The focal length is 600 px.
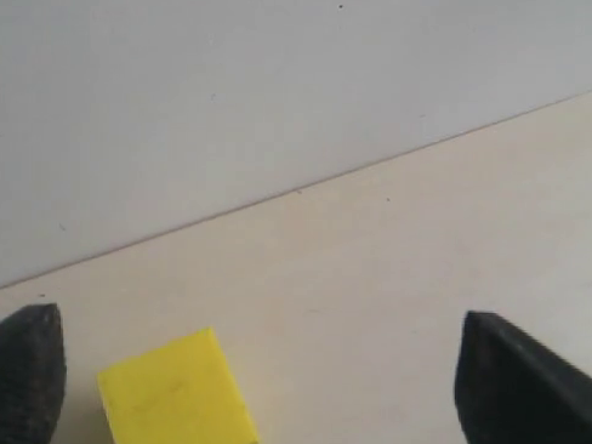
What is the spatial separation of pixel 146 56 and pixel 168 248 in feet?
0.546

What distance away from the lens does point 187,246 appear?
386 millimetres

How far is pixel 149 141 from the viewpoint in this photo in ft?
0.957

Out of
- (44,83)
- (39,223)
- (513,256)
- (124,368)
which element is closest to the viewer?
(44,83)

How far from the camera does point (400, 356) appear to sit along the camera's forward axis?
0.372 meters

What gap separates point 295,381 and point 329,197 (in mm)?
132

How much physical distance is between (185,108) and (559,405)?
22.8cm

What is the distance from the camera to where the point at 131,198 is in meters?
0.331

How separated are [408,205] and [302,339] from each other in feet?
0.420

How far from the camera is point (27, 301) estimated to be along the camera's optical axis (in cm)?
35.2

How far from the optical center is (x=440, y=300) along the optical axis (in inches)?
15.55

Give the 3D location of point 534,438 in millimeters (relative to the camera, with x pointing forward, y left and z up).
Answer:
(96, -36, -33)

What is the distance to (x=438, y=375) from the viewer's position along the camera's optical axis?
369mm

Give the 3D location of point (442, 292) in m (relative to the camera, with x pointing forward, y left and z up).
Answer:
(0.398, -0.095, -0.046)

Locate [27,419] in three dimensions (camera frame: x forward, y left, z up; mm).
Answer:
(102, 46, -34)

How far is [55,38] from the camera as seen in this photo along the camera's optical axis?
0.698ft

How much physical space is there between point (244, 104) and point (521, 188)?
245 millimetres

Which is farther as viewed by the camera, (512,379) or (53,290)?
(53,290)

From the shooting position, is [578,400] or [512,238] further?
[512,238]

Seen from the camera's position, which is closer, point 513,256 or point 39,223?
point 39,223

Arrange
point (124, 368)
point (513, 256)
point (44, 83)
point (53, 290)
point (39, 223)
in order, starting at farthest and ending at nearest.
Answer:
point (513, 256), point (53, 290), point (39, 223), point (124, 368), point (44, 83)

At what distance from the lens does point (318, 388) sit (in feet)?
1.160

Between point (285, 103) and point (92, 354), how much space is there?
7.09 inches
